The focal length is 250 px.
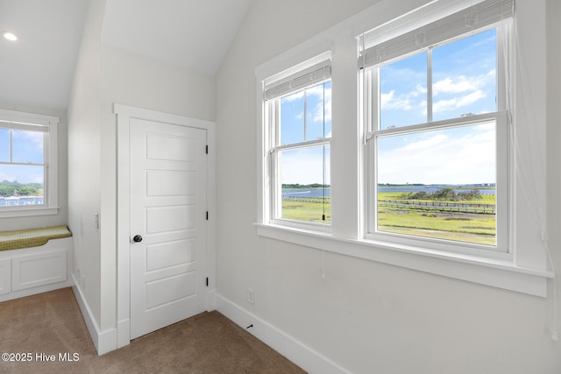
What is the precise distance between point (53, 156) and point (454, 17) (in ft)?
16.9

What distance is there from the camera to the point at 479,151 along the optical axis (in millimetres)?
1235

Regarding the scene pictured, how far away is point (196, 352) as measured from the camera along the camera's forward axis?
210 cm

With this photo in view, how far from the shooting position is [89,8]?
253 cm

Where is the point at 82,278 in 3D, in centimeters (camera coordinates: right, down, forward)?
(-219, 102, 280)

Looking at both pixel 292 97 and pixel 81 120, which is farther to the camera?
pixel 81 120

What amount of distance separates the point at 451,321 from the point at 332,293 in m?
0.71

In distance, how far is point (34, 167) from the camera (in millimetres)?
3867

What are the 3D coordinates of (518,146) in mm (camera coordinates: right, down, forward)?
(1006, -170, 1069)

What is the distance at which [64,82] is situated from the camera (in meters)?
3.48

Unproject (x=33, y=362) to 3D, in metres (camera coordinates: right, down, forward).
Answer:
(-1.95, 1.38, 2.00)

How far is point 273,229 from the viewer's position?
7.07ft

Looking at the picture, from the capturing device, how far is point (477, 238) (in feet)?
4.09

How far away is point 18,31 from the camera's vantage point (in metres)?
2.67

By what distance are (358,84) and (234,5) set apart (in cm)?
158

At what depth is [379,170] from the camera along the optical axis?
1610 mm

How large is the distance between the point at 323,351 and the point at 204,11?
117 inches

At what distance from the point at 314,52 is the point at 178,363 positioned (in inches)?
102

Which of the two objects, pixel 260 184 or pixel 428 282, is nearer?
pixel 428 282

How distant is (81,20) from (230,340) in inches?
142

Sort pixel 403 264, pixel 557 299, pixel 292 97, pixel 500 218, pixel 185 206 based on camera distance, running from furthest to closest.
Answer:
pixel 185 206 → pixel 292 97 → pixel 403 264 → pixel 500 218 → pixel 557 299

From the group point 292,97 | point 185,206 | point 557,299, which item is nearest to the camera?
point 557,299

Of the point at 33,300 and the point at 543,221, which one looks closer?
the point at 543,221
